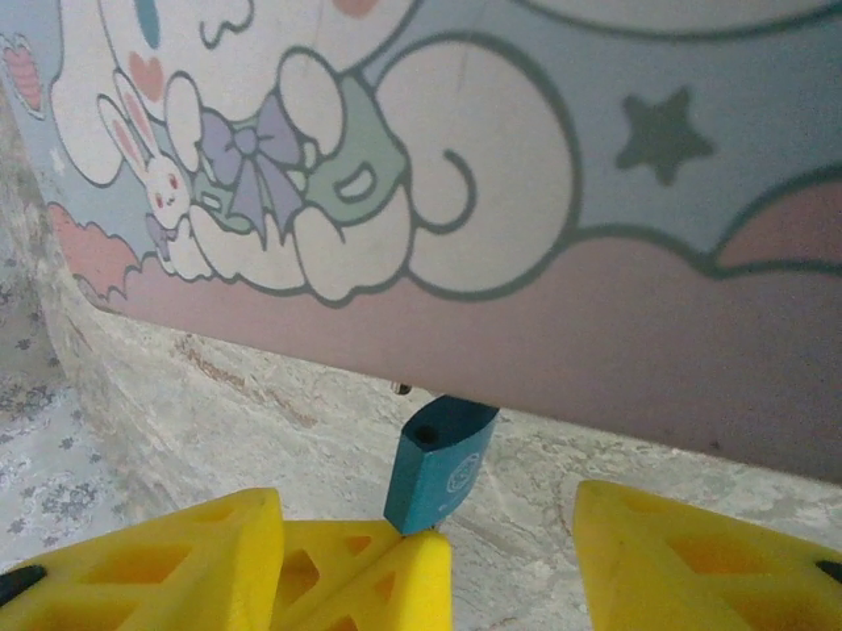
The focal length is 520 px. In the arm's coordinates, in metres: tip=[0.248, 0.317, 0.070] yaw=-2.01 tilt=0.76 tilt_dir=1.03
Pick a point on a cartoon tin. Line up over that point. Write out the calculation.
Cartoon tin: at (526, 196)
Where the gripper would land: (450, 493)
Gap right in the picture ~ 0.025 m
Gap up in the picture ~ 0.059 m
Picture right, in the arm's axes = (cos(yaw), sin(yaw)) = (cos(-2.01), sin(-2.01)) = (-0.425, -0.905)
Picture up, in the arm's axes = (-sin(yaw), cos(yaw)) = (0.905, -0.425)
Move = gap right * picture right + gap up * picture up = 0.025 * (-0.425, -0.905) + 0.059 * (0.905, -0.425) = (0.043, -0.048) m
Target = tip + move = (0.248, 0.317) + (0.043, -0.048) = (0.291, 0.269) m
Length of the move = sqrt(0.043**2 + (-0.048)**2) = 0.064 m
Lined up before the move (within 0.02 m)? 0.064 >= 0.02, so no
